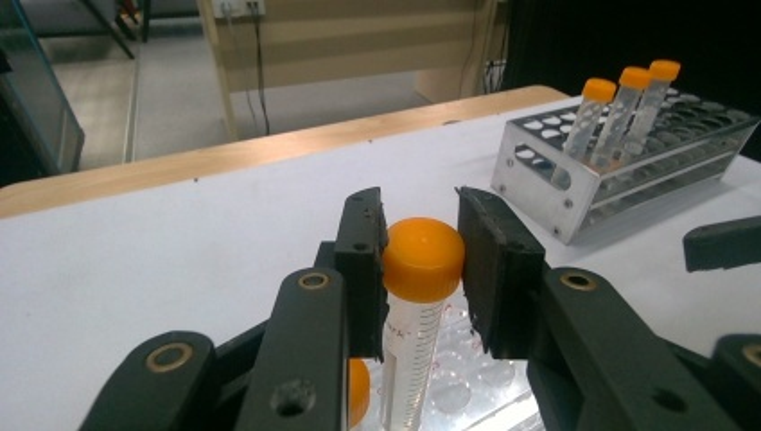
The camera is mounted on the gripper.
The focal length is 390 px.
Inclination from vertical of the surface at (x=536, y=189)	0°
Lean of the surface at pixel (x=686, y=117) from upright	89°
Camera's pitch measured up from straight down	52°
